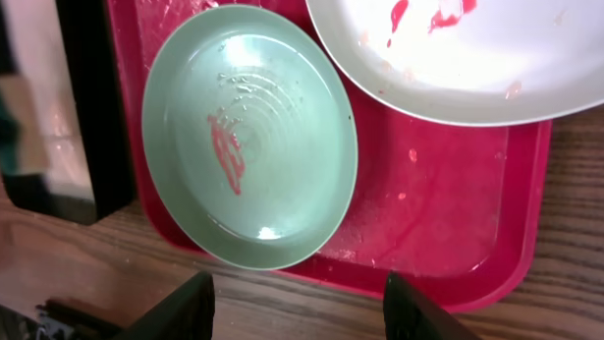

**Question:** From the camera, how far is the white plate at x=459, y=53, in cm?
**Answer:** roughly 16.3 centimetres

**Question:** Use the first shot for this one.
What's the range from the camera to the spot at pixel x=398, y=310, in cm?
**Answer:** roughly 8.1 centimetres

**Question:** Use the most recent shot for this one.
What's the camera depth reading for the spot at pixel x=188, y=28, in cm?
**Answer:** roughly 22.1 centimetres

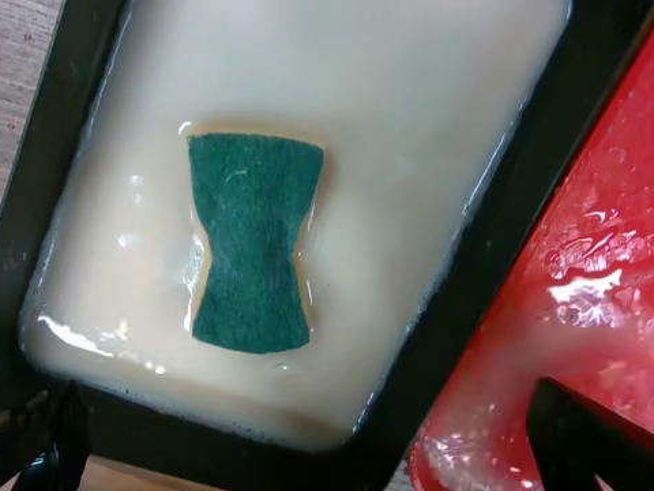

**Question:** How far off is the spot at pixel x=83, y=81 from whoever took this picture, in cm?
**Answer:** roughly 16.4 centimetres

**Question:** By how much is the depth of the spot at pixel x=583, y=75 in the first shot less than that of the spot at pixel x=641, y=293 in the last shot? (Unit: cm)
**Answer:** 10.4 centimetres

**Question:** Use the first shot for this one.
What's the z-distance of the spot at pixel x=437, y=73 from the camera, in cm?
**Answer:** roughly 16.9 centimetres

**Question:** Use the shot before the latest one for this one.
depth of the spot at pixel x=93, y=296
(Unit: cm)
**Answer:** roughly 41.0 centimetres

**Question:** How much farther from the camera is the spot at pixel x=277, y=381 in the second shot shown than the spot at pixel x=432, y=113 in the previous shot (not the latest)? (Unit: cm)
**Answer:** 5.4 centimetres

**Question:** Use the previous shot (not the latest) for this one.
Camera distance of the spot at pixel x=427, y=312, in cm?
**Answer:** roughly 6.8 centimetres

